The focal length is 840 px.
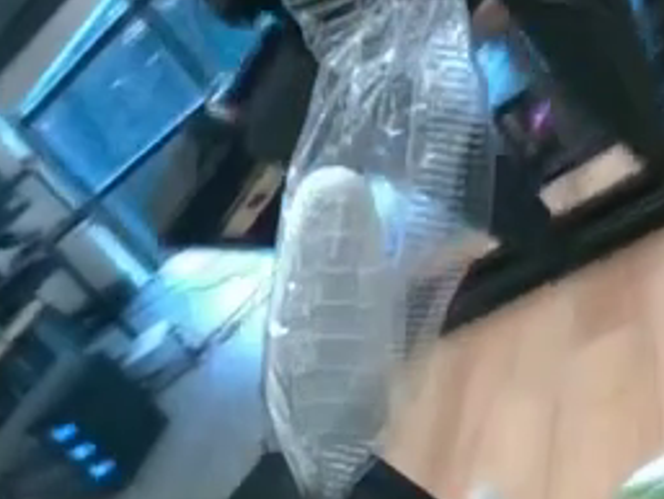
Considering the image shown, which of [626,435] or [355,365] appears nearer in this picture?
[355,365]

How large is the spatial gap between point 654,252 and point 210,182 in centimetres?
51.2

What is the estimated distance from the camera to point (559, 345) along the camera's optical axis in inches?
24.73

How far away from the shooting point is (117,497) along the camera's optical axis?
3.654 metres

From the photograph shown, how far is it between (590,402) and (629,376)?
0.093 ft

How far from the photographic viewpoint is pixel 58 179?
4635 millimetres

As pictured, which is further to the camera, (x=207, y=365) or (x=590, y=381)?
(x=207, y=365)

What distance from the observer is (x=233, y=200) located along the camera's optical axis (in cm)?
22.8

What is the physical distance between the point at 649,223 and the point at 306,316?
2.047 ft

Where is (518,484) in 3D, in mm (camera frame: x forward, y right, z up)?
(527, 116, -148)

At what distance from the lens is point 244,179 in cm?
22.6

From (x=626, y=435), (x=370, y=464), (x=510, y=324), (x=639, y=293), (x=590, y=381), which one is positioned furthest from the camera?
(x=510, y=324)

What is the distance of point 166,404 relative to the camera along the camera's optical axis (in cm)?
423.8

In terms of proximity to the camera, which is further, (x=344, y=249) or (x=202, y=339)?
(x=202, y=339)

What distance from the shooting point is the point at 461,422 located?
63.1 cm

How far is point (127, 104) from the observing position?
490.0 cm

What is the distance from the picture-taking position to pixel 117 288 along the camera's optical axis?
452.7 centimetres

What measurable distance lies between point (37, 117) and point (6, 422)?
1866mm

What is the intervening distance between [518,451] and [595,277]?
0.182 metres

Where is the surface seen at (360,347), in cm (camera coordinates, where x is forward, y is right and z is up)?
(9.7, 0.3, -1.1)

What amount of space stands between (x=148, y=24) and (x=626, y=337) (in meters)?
4.789

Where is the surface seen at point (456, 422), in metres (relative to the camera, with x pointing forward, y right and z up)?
(0.634, 0.092, -0.131)

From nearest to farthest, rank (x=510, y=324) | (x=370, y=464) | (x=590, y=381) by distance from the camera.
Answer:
(x=370, y=464), (x=590, y=381), (x=510, y=324)
